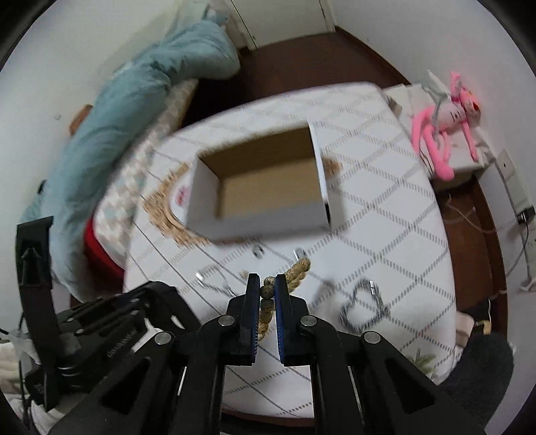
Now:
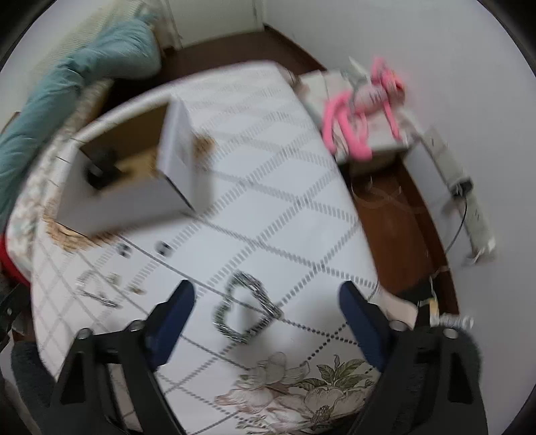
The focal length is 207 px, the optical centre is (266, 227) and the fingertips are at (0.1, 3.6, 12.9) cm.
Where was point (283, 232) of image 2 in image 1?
[396, 249]
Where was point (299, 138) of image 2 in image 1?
[409, 170]
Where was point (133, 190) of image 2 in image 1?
[287, 209]
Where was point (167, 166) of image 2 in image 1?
[325, 194]
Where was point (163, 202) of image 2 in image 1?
[311, 219]
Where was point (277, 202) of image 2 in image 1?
[394, 225]
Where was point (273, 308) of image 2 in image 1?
[384, 308]
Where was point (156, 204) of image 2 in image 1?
[305, 219]
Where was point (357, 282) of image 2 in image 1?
[442, 294]
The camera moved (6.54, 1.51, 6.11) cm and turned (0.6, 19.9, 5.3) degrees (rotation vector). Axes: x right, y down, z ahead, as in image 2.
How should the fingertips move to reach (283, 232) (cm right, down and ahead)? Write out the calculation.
In image 1: (396, 249)
Lens distortion: too large to triangulate
Depth by eye ≈ 20.4 cm
Right of the camera = (x - centre x) * depth / focal length = (283 - 266) * 20.4 / 207 = 1.7 cm
Down from the camera = (y - centre y) * depth / focal length = (232 - 227) * 20.4 / 207 = 0.5 cm
From the fingertips = (right, down, depth) - fingertips = (1.7, 0.5, 20.4) - (0.1, 3.6, 12.9) = (1.6, -3.1, 7.5) cm
Between the fingers? no
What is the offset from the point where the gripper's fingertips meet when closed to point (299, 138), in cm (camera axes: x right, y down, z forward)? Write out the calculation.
In image 1: (409, 170)
Lens distortion: too large to triangulate
Depth by eye ≈ 24.3 cm
Right of the camera ≈ 4.2 cm
Down from the camera ≈ -11.3 cm
From the fingertips = (right, down, depth) - fingertips = (4.2, -11.3, 24.3) - (0.1, 3.6, 12.9) = (4.1, -14.9, 11.4) cm
Between the fingers? no
